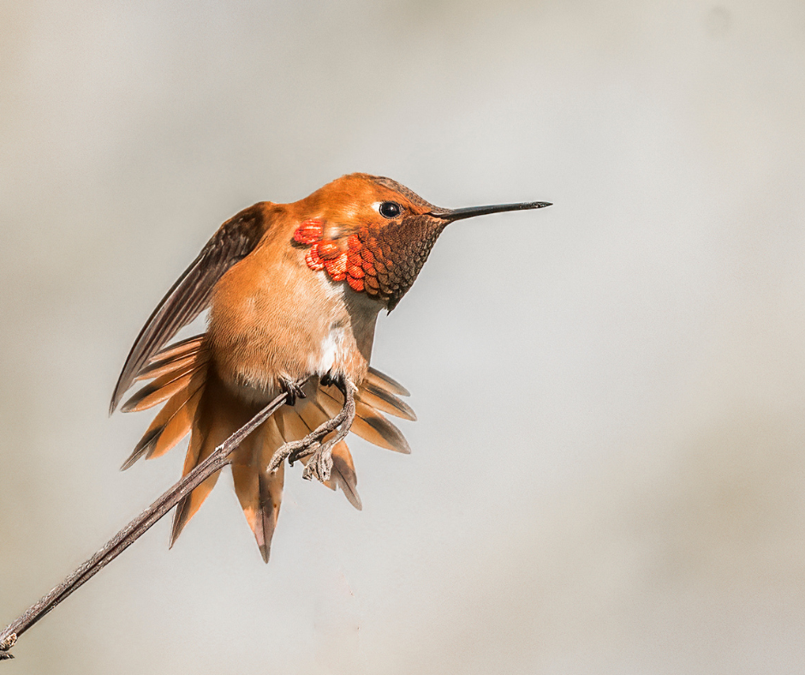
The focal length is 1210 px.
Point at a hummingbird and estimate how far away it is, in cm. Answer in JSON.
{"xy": [284, 337], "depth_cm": 17.0}
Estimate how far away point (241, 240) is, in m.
0.182
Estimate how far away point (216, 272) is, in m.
0.181
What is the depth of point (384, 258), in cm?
16.8
